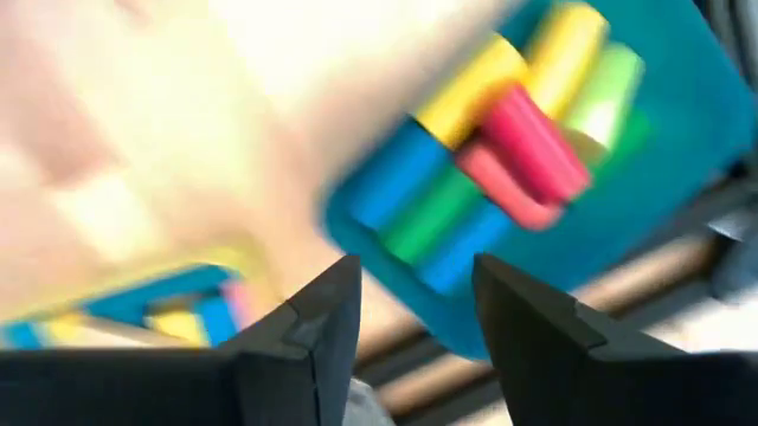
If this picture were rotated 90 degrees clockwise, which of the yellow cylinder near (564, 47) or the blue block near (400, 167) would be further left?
the blue block
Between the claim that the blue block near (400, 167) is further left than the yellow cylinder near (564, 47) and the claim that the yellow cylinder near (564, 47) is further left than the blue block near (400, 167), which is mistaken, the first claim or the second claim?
the second claim
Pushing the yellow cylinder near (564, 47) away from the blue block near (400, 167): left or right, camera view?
right
